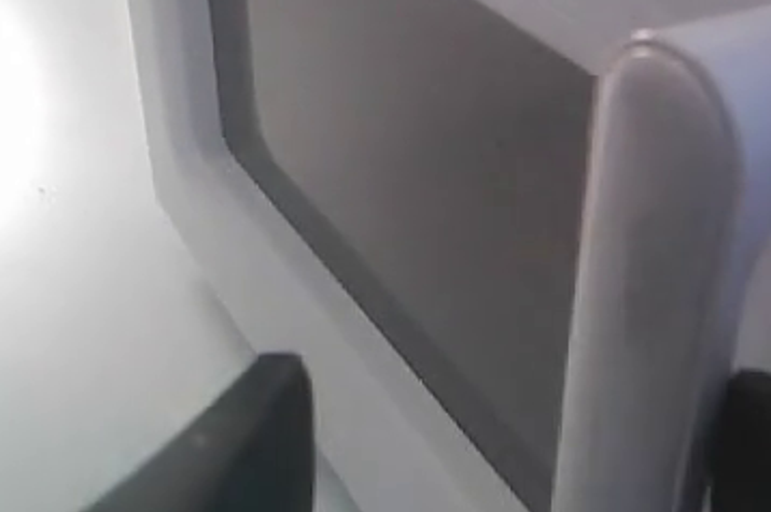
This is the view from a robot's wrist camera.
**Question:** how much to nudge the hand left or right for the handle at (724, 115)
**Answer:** right: 19mm

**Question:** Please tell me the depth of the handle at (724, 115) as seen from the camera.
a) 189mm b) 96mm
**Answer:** b

